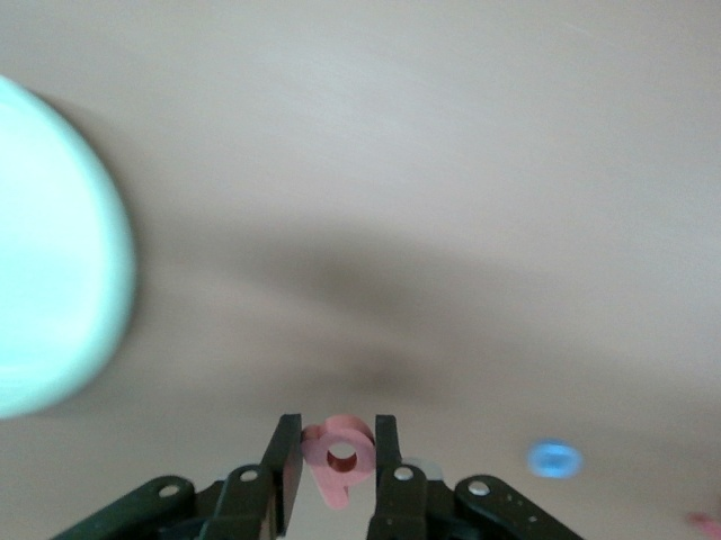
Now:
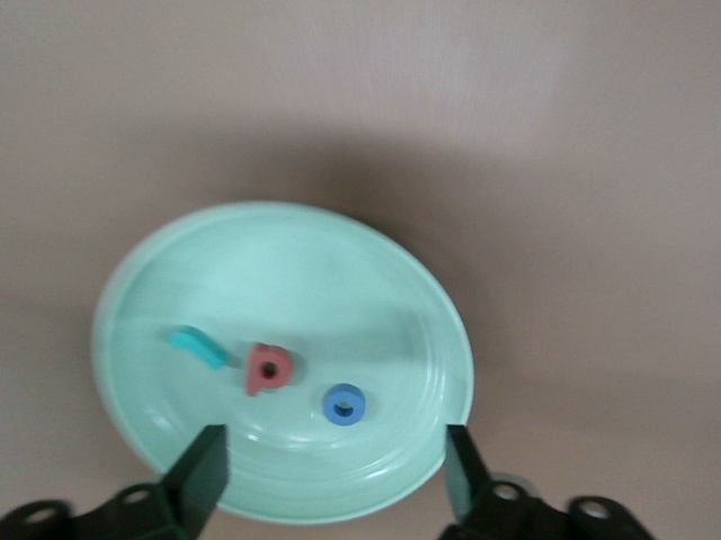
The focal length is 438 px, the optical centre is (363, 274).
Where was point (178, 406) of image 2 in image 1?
out of view
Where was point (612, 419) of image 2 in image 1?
[305, 334]
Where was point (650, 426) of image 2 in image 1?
[343, 345]
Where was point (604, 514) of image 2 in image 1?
on the gripper
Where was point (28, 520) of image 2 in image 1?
on the gripper
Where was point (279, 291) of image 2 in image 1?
out of view
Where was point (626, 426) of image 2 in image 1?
[320, 344]
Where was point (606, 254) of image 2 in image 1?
[275, 155]
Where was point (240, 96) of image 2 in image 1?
out of view
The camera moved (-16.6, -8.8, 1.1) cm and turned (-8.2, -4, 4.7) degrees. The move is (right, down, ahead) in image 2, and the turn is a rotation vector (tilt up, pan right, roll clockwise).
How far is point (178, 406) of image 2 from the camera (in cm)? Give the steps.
In image 1: out of view, so can't triangulate
Depth by eye ≈ 25.6 cm
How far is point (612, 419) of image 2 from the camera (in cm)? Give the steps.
In image 1: (305, 334)
Lens distortion: small
Corrected for the turn = (305, 334) rotated by (8.2, 4, -4.7) degrees = (339, 274)
Disparity in x = 339 − 612 = -273 px
Pixels from centre = 339 − 363 = -24 px
Depth = (focal length × move right − pixels from centre × move ahead) ÷ disparity = (438 × (-16.6) − (-24) × 1.1) ÷ (-273) = (-7270.8 − (-26.4)) ÷ (-273) = -7244.4 ÷ (-273) = 26.5 cm
